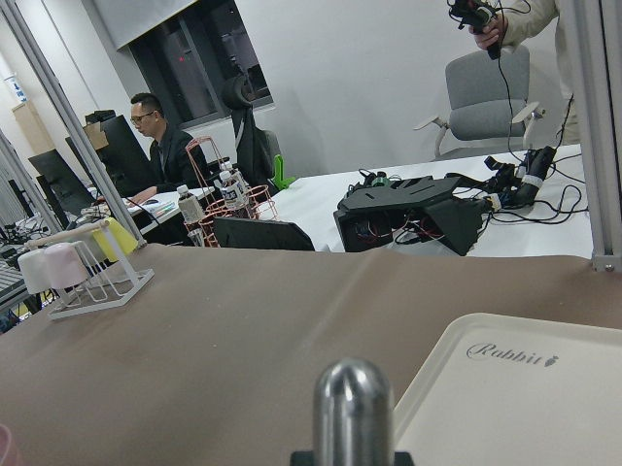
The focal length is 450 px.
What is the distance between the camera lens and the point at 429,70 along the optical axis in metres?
2.651

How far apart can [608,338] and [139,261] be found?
42.59 inches

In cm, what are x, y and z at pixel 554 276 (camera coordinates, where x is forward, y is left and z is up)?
(55.1, -29.7, -5.5)

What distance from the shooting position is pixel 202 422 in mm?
542

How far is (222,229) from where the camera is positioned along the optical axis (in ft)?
3.844

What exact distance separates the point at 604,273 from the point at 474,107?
2123 millimetres

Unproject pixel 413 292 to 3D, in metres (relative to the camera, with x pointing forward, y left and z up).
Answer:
(0.630, -0.142, -0.086)

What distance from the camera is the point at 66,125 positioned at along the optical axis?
1142mm

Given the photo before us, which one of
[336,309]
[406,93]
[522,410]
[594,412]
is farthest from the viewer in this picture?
[406,93]

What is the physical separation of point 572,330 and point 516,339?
5.5 cm

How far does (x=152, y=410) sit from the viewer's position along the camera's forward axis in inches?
23.64

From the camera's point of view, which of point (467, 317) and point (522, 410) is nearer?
point (522, 410)

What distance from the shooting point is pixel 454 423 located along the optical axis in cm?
41.5

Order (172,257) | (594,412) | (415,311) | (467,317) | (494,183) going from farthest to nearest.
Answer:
1. (172,257)
2. (494,183)
3. (415,311)
4. (467,317)
5. (594,412)

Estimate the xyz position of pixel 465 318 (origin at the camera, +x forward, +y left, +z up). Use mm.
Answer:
(527, -179, -103)

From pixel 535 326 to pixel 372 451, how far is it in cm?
42.9

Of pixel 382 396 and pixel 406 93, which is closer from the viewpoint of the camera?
pixel 382 396

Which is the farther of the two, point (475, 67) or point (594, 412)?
point (475, 67)

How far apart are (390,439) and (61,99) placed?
1247 millimetres

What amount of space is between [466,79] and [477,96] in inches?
4.35

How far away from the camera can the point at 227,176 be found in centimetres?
133.5

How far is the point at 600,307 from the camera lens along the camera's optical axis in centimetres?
47.9

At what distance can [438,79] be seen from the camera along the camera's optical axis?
2645 millimetres
